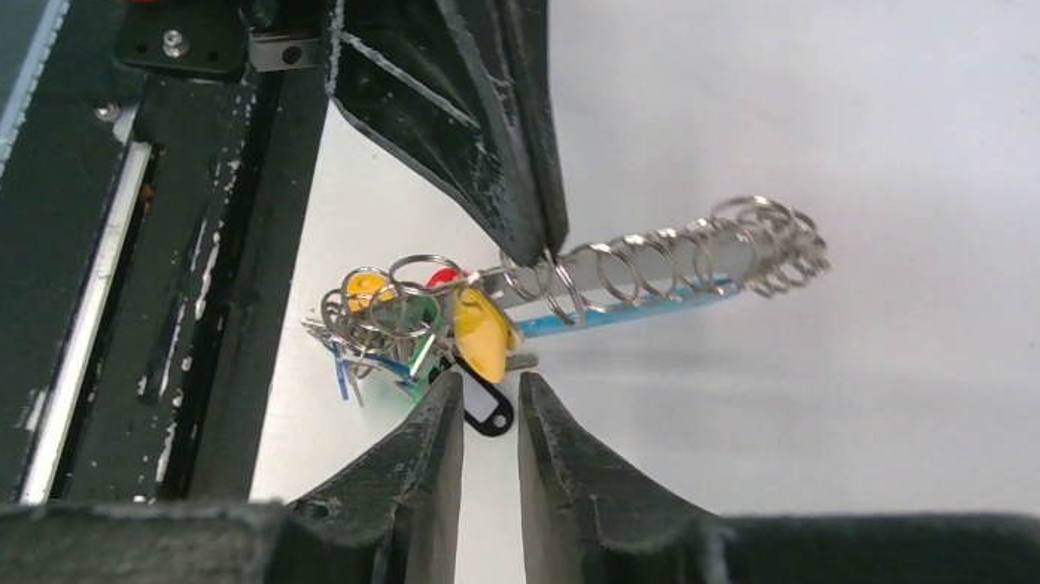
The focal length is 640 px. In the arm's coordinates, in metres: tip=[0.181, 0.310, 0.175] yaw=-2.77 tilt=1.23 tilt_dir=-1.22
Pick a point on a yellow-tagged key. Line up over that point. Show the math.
Yellow-tagged key: pixel (480, 328)
Where the gripper would land: (474, 465)
Gap right in the picture ~ -0.001 m
Gap up in the picture ~ 0.022 m
Picture right, in the arm's axes = (cos(yaw), sin(yaw)) = (cos(-2.77), sin(-2.77)) = (-0.932, -0.363)
Picture up, in the arm's axes = (-sin(yaw), cos(yaw)) = (0.363, -0.932)
Move = gap right * picture right + gap up * picture up = -0.001 * (-0.932, -0.363) + 0.022 * (0.363, -0.932) = (0.009, -0.020) m
New position = tip + move = (0.181, 0.310) + (0.009, -0.020) = (0.190, 0.290) m
Length of the move = sqrt(0.009**2 + (-0.020)**2) = 0.022 m
Lined up to begin with (within 0.02 m)? 0.022 >= 0.02, so no
